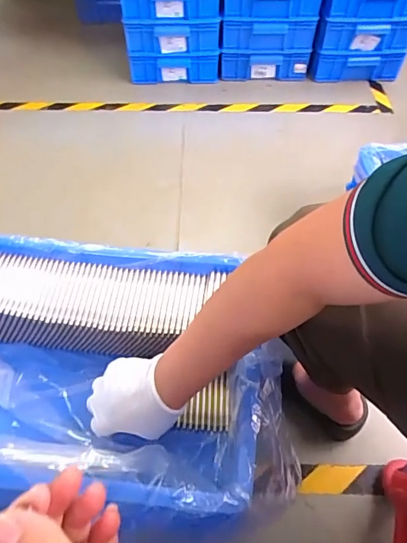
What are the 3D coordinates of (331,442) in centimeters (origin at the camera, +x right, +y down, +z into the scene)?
(21.7, 28.6, 74.2)

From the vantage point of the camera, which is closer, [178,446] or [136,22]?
[178,446]

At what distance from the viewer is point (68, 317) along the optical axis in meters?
0.576

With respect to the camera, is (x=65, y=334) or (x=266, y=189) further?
(x=266, y=189)

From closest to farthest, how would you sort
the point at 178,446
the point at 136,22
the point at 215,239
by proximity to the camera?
the point at 178,446 < the point at 215,239 < the point at 136,22

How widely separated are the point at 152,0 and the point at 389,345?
115.7 centimetres

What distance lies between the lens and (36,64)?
4.668 feet

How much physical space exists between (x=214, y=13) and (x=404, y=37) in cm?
58.8

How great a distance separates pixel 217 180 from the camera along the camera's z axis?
3.705ft

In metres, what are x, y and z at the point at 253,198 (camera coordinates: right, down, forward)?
(0.132, -0.197, 1.106)

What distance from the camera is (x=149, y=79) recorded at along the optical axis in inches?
52.52

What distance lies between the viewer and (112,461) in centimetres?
45.0

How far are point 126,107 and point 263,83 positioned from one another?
463mm

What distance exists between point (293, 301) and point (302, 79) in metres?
1.229

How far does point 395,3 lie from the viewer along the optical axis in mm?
1167

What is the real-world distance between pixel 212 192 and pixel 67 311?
610 millimetres

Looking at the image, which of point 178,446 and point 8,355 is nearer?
point 178,446

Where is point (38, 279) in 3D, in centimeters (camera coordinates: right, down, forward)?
(-23.2, 0.8, 60.3)

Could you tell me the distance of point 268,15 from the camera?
119.7 cm

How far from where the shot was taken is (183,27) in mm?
1206

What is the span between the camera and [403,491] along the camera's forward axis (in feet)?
2.118

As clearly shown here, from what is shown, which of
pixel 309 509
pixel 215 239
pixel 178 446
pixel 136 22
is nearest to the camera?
pixel 178 446

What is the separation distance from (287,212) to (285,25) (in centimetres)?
61.6
